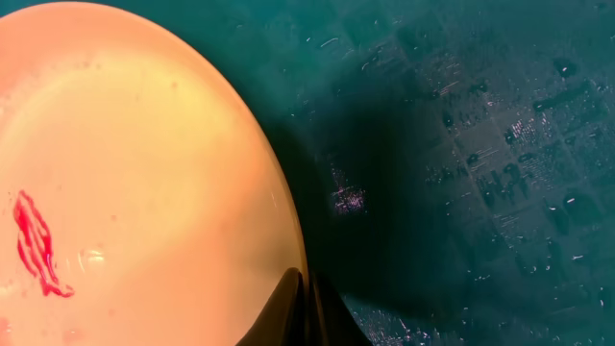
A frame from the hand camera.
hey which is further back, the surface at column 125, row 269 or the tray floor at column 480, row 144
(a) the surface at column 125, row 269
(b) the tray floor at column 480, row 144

a

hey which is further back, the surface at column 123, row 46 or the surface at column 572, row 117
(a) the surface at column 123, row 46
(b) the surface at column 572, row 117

a

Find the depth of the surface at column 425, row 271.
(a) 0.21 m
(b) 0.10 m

b

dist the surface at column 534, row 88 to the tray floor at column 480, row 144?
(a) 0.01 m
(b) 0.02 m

b

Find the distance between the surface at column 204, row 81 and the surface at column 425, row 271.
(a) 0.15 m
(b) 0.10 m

b

